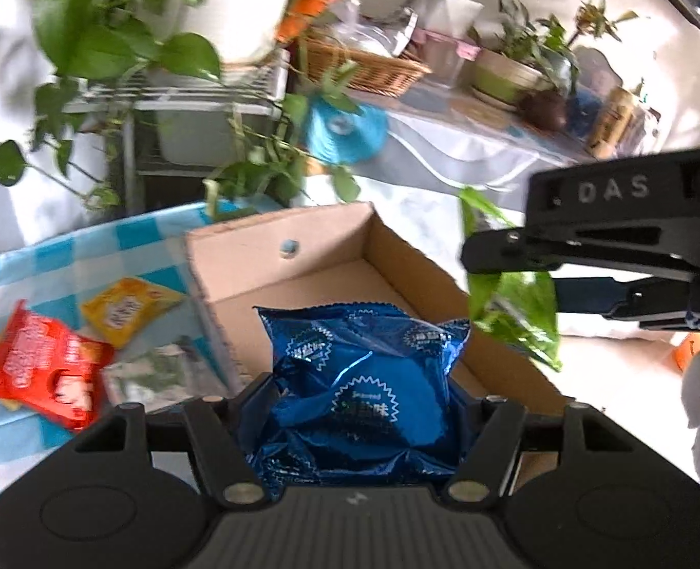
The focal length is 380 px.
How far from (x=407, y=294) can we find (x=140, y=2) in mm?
374

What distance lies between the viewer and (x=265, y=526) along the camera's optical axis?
1.98 inches

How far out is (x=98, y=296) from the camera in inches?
11.78

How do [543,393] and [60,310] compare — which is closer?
[543,393]

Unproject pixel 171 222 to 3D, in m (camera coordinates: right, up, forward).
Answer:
(-0.225, 0.079, 0.443)

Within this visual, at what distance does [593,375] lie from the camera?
78.2 centimetres

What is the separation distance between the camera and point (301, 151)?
442 mm

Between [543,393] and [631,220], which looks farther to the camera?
[543,393]

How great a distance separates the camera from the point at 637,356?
0.870 m

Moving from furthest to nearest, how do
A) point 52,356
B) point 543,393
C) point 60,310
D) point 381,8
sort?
1. point 381,8
2. point 60,310
3. point 543,393
4. point 52,356

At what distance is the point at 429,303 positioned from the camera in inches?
13.96

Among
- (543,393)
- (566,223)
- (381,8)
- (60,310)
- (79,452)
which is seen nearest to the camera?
(79,452)

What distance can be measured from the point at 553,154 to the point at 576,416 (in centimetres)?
58.3

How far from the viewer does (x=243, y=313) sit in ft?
1.073

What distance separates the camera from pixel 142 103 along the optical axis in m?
0.305

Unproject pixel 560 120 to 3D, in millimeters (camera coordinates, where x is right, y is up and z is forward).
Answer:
(418, 329, 629)

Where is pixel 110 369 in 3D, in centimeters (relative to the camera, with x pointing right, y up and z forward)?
(-17.6, -6.1, 23.6)

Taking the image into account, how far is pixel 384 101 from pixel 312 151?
12.9 centimetres

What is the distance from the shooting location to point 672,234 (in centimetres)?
6.7

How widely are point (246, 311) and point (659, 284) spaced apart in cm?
30.5

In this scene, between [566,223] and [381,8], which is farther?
[381,8]

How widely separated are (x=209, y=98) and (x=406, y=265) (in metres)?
0.261

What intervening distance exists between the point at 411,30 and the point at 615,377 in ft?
2.987
